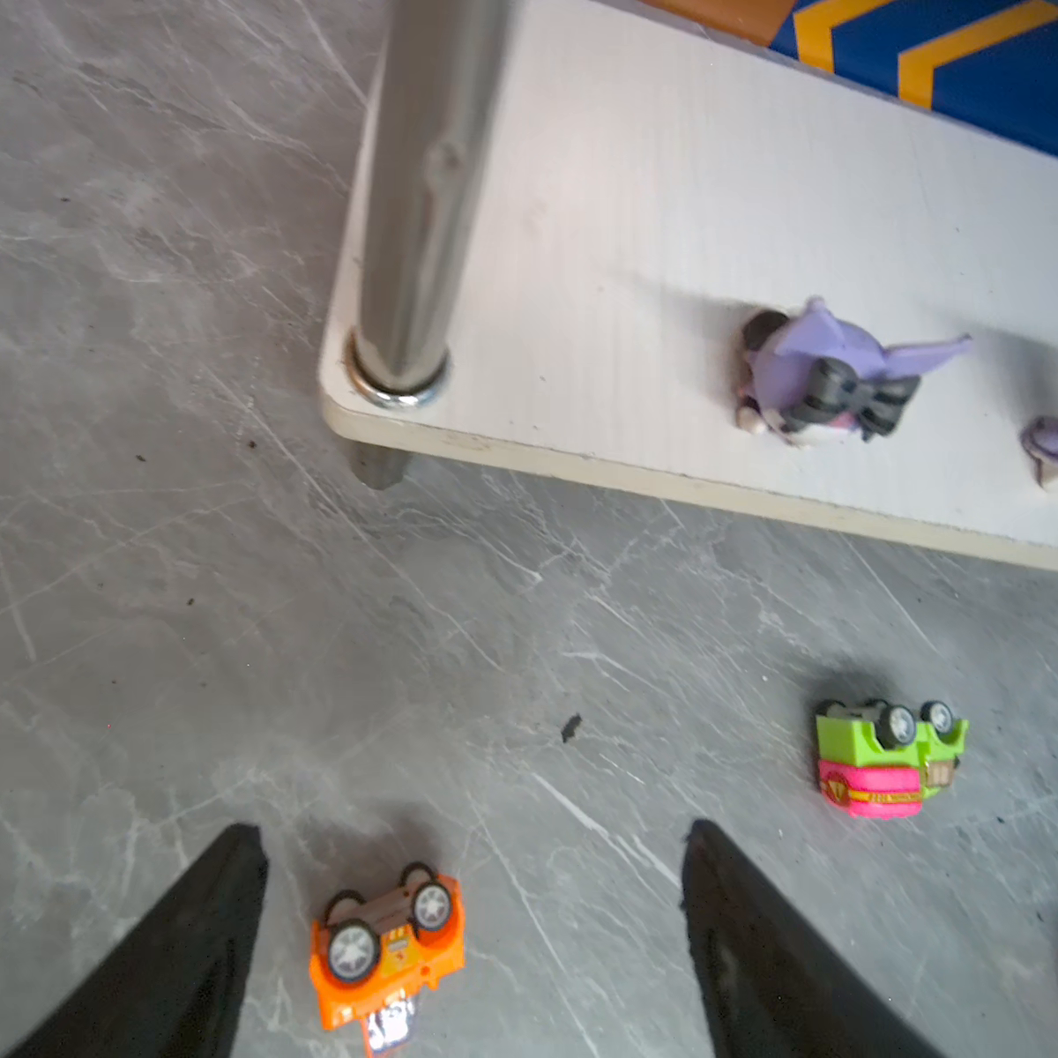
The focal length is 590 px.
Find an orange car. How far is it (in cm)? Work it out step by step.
Pixel: (391, 942)
Opposite edges: (327, 906), (434, 987)
Size in pixels = √((434 − 327)² + (987 − 906)²) = 134 px
Real size ≈ 3.8 cm
Depth = focal length × real size / size in pixels = 590 × 3.8 / 134 = 16.7 cm
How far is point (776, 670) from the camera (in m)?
0.24
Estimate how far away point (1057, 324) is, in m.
0.25
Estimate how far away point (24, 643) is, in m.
0.19
